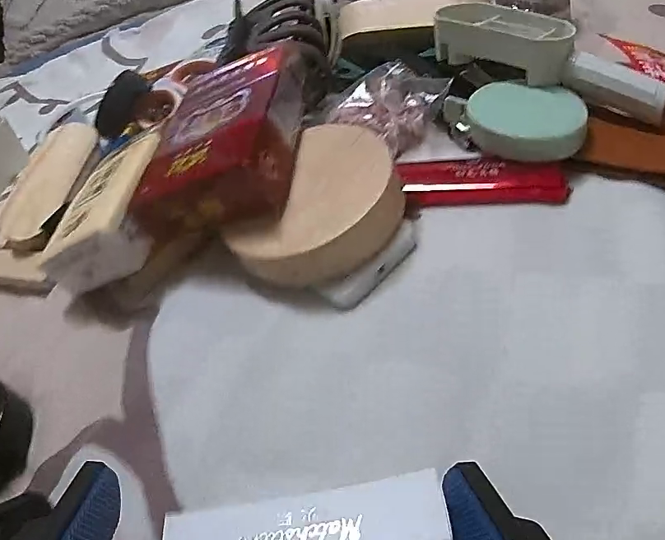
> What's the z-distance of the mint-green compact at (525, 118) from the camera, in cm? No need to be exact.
18 cm
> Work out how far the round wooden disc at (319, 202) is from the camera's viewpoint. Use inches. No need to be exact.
7 in
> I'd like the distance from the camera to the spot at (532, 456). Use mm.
112 mm
